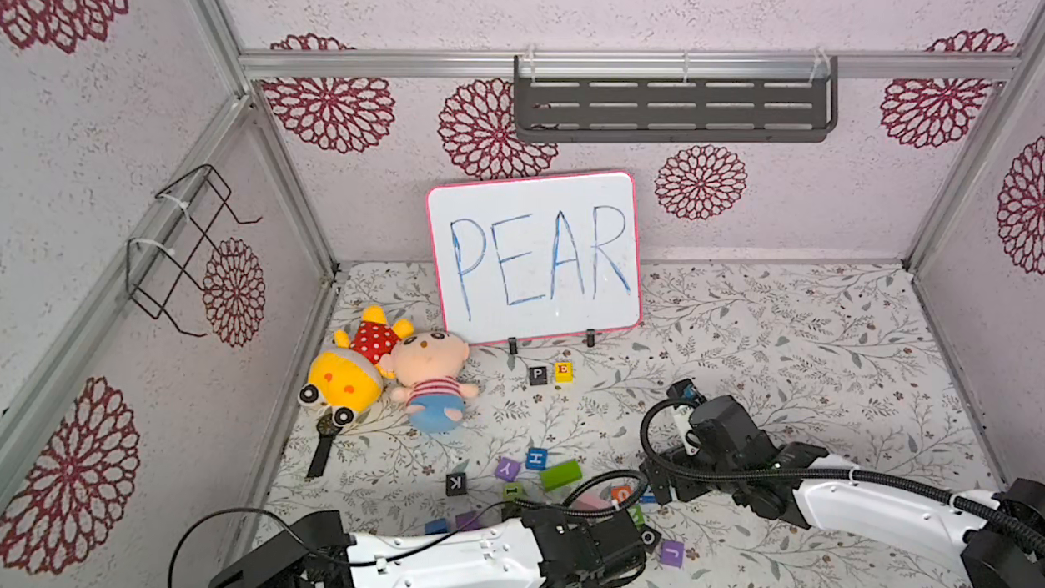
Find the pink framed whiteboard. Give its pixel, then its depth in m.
(538, 256), 1.062 m
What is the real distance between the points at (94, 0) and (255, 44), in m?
0.249
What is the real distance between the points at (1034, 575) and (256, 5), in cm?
111.2
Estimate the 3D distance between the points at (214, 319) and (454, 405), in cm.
37.6
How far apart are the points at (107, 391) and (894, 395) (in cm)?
111.8
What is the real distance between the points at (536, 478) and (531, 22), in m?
0.683
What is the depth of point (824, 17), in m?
0.916
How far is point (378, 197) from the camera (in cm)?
115.9
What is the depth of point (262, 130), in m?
1.010
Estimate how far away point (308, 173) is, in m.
1.108
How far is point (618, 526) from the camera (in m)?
0.660
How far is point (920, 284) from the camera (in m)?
1.279
